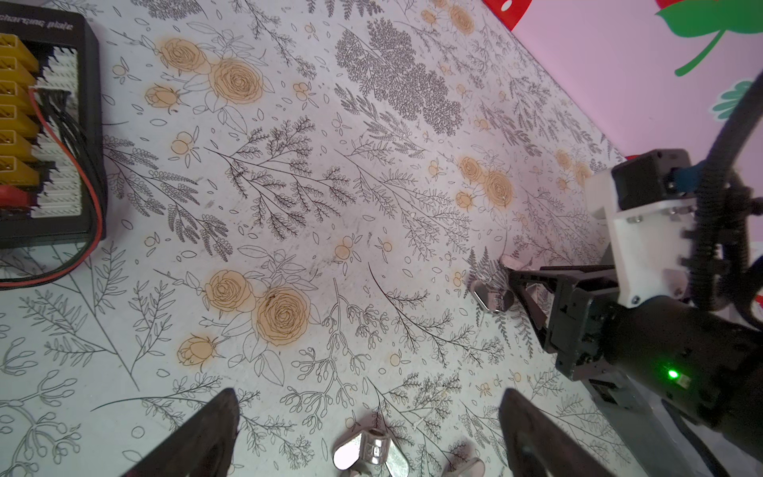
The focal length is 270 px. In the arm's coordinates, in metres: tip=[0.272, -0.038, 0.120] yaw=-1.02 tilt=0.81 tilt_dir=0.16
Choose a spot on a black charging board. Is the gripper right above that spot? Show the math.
Black charging board: at (54, 33)
Going straight down, the gripper lands at: (310, 365)
Error right in the picture: about -0.172 m
Error up in the picture: about 0.194 m
Picture right, in the arm's axes = (cos(yaw), sin(yaw)) = (cos(-1.02), sin(-1.02)) = (0.523, -0.852)
Picture up, in the arm's axes = (-sin(yaw), cos(yaw)) = (0.852, 0.523)
Move = error right * picture right + error up * picture up = -0.172 * (0.523, -0.852) + 0.194 * (0.852, 0.523) = (0.075, 0.248) m
New position = tip + move = (0.272, -0.038) + (0.075, 0.248) = (0.347, 0.210) m
Length of the move = sqrt(0.075^2 + 0.248^2) = 0.259 m
Lined up (within 0.02 m)? 0.259 >= 0.02, so no
